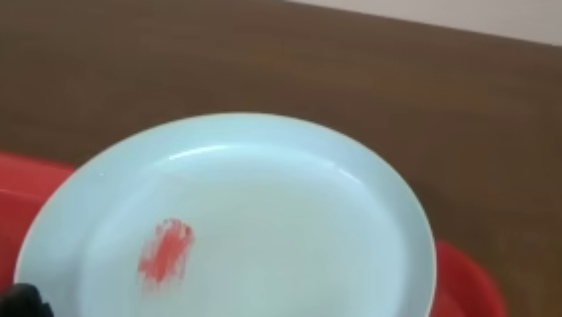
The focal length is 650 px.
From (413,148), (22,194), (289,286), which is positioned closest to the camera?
(289,286)

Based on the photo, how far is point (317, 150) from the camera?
37.5 cm

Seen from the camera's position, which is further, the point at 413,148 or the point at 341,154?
the point at 413,148

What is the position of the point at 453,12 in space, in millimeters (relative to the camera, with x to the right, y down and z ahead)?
(167, -141, 603)

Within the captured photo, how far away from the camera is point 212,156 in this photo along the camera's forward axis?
37.6 cm

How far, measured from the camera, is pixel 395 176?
1.156 feet

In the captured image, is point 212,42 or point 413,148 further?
point 212,42

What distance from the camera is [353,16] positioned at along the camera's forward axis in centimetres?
61.9

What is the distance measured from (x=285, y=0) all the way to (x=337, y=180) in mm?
324

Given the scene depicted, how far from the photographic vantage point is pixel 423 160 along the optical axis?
43.0 centimetres

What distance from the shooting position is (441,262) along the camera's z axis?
0.332 m

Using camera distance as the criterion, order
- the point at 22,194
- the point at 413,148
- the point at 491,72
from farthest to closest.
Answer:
1. the point at 491,72
2. the point at 413,148
3. the point at 22,194

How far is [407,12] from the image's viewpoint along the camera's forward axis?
2.019ft

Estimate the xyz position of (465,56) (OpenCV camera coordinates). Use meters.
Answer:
(0.166, -0.091, 0.563)

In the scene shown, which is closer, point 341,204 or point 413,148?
point 341,204

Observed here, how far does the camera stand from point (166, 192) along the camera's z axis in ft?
1.178

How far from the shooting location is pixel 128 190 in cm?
35.2

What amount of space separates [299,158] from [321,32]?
0.781 ft

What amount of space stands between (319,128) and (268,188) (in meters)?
0.046

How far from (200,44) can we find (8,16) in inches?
6.60

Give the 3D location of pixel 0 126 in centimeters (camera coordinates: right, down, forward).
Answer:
(-17.9, -2.2, 43.9)

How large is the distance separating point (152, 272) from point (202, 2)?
0.364 m

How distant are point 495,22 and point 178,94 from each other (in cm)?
31.5
